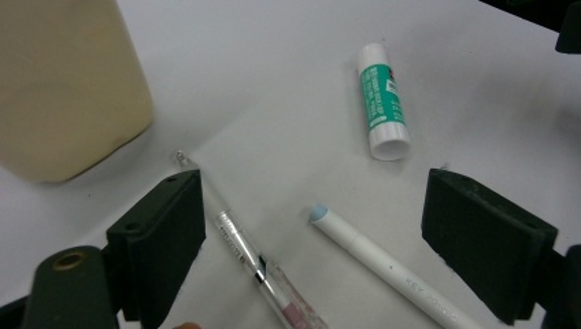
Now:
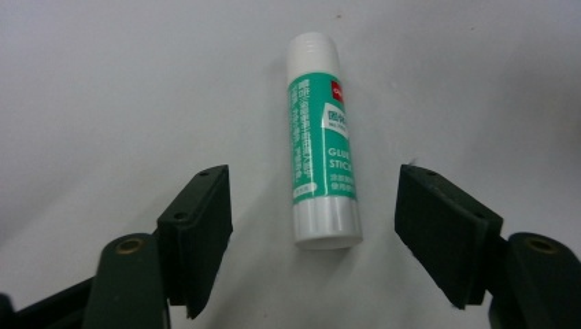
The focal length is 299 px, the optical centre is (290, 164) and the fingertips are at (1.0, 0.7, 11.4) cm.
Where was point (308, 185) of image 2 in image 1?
[381, 117]
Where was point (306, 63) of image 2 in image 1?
[372, 60]
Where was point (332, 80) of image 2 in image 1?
[389, 69]
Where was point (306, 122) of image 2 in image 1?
[376, 88]
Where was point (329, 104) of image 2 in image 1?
[389, 80]
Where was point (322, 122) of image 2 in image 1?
[386, 88]
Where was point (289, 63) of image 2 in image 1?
[360, 61]
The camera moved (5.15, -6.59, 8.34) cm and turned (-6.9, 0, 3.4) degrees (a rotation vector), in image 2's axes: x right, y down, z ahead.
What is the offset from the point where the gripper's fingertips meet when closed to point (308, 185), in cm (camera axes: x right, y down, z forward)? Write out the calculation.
In image 1: (381, 117)
Lens distortion: small
Without the rotation = (381, 117) rotated by (6.9, 0, -3.4) degrees = (379, 74)
Parallax in y = 74 - 185 = -111 px
Pixels from centre = 74 - 164 = -90 px
Depth = (focal length · move down - pixels from centre · move ahead) / parallax = (299 · (-6.59) - (-90) · 8.34) / (-111) = (-1970.41 - (-750.6)) / (-111) = -1219.81 / (-111) = 11.0 cm
Right of the camera = (x - centre x) · depth / focal length = (308 - 290) · 11.0 / 299 = 0.7 cm
Down from the camera = (y - centre y) · depth / focal length = (185 - 164) · 11.0 / 299 = 0.8 cm
From the fingertips = (right, down, depth) - fingertips = (0.7, 0.8, 11.0) - (1.0, 0.7, 11.4) = (-0.3, 0.1, -0.4) cm
Between the fingers? yes
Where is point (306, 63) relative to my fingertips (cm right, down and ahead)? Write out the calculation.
In image 1: (372, 60)
Lens distortion: small
Without the rotation = (372, 60) rotated by (6.9, 0, -3.4) degrees = (369, 13)
Parallax in x = 369 - 306 = 63 px
Pixels from centre = 369 - 290 = 79 px
Depth = (focal length · move right - pixels from centre · move ahead) / parallax = (299 · 5.15 - 79 · 8.34) / 63 = (1539.85 - 658.86) / 63 = 880.99 / 63 = 14.0 cm
Right of the camera = (x - centre x) · depth / focal length = (306 - 290) · 14.0 / 299 = 0.7 cm
Down from the camera = (y - centre y) · depth / focal length = (63 - 164) · 14.0 / 299 = -4.7 cm
From the fingertips = (right, down, depth) - fingertips = (0.7, -4.7, 14.0) - (1.0, 0.7, 11.4) = (-0.3, -5.4, 2.6) cm
Between the fingers? no
